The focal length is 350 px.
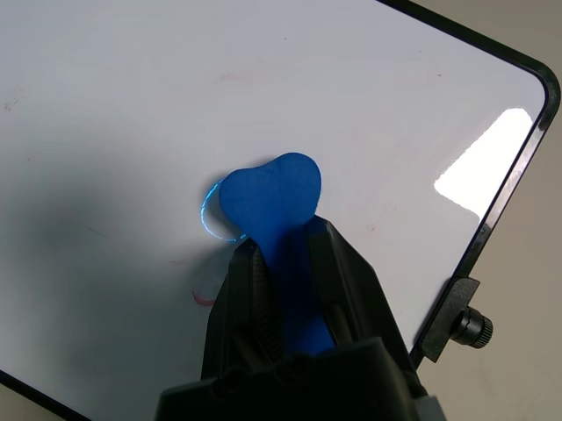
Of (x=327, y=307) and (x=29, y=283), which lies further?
(x=29, y=283)

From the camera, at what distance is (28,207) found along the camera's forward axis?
15.1 centimetres

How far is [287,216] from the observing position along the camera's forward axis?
0.418 ft

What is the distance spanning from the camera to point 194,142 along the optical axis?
5.76 inches

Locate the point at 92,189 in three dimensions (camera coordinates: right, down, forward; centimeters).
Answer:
(-8.0, -0.9, 14.9)

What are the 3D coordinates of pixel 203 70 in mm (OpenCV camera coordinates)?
(-31, -59, 144)

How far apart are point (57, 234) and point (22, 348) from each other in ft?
0.183

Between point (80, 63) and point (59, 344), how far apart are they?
124mm

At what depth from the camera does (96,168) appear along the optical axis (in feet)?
0.487

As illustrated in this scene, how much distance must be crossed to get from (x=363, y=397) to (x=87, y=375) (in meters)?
0.147

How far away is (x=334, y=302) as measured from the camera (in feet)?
0.286

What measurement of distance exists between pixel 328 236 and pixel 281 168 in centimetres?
3.4

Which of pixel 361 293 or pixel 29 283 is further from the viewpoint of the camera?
pixel 29 283

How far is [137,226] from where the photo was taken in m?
0.150

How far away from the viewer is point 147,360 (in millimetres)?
154

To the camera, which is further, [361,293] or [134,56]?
[134,56]

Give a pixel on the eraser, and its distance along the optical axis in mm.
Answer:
[268, 197], 127 mm

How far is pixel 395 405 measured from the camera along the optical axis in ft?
0.180
